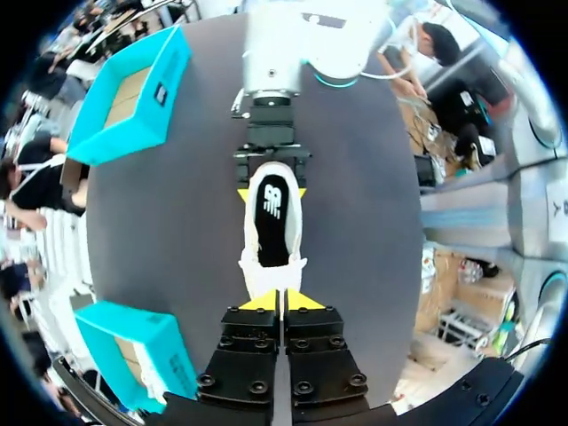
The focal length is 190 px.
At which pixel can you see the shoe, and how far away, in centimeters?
(272, 222), 33.9 centimeters

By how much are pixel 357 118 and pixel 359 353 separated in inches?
24.32

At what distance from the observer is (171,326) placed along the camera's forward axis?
1.052ft

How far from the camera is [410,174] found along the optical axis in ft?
1.33

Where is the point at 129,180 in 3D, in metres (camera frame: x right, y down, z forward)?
(-0.392, -0.093, 0.354)

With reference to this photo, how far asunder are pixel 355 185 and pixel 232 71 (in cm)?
44.3

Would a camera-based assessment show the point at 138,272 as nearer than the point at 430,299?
Yes

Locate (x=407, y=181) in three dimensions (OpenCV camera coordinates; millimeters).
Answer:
(325, -93, 405)

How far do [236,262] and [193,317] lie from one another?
17.8 cm

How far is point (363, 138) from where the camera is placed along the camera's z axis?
40.1cm

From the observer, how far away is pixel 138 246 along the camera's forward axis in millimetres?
349

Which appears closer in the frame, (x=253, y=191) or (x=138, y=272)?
(x=253, y=191)

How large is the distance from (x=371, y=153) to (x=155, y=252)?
55.8cm

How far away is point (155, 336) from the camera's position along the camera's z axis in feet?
0.82

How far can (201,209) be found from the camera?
36.7 centimetres

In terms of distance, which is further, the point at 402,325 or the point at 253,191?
the point at 402,325

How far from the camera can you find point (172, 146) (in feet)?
1.21

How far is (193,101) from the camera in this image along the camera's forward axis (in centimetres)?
37.6
